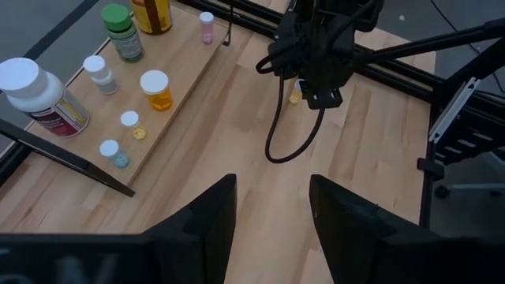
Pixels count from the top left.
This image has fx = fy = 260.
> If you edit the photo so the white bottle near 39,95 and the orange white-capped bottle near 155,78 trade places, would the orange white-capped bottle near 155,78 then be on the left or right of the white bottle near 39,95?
left
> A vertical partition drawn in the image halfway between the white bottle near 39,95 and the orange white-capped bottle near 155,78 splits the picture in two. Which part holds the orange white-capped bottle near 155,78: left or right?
right
